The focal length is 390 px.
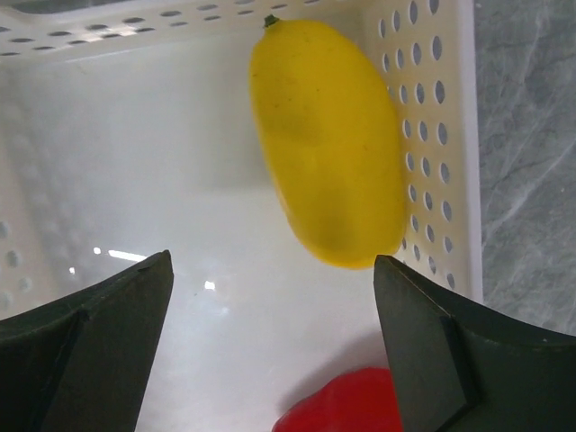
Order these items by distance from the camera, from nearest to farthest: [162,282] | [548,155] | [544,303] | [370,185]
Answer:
[162,282] → [370,185] → [548,155] → [544,303]

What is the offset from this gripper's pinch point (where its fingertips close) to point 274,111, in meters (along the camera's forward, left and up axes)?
(0.008, 0.000, 0.060)

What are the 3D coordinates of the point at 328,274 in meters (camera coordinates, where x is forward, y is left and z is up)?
(0.228, -0.024, -0.034)

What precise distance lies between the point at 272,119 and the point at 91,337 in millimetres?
105

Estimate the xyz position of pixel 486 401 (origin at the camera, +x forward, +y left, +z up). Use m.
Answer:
(0.066, -0.034, -0.032)

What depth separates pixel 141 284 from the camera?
119mm

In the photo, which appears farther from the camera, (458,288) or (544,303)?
(544,303)

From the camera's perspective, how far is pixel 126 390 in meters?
0.108

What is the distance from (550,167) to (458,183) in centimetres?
12.7

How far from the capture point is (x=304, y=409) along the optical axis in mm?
229

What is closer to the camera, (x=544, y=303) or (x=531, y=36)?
(x=531, y=36)

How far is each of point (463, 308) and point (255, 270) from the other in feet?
0.481

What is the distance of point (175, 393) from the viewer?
0.797 ft

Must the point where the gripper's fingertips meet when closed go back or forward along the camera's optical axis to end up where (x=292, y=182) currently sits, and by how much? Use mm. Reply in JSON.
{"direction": "forward", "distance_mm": 20}

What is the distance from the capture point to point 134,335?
4.47 inches

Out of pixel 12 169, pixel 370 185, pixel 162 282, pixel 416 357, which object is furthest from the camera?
pixel 12 169

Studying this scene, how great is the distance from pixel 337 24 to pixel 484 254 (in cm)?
16.0

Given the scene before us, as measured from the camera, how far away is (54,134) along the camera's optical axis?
0.196 metres

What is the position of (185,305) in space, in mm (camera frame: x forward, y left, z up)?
(227, 59, -52)

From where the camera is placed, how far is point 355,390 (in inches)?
8.61

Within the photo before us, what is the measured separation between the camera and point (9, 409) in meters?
0.064

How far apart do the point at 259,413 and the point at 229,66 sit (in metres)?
0.210

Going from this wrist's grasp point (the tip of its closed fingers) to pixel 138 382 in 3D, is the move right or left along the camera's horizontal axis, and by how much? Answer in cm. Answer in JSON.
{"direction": "left", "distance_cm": 3.9}

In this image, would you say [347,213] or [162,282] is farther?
[347,213]

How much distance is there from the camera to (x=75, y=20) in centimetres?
14.2

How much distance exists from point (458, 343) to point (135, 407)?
0.305 ft

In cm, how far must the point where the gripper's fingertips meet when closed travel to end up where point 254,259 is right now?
7.4
